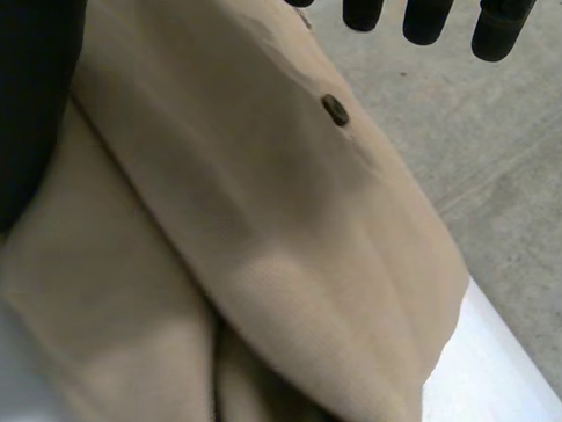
In the real scene, the surface at (516, 382) and the surface at (432, 190) are separated by 31.8 cm, point to point.
In the real scene, the surface at (442, 119) and the surface at (479, 334) are separated by 36.3 cm, point to point.
The surface at (347, 48) lies at a distance from the surface at (408, 44) of about 10.8 cm.
The distance between the lens and the surface at (479, 334) is 43.6 cm.
The scene depth at the surface at (516, 382) is 43.3 cm.
The depth of the surface at (409, 81) is 71.6 cm.
The surface at (347, 48) appears at a camera distance of 77.5 cm.
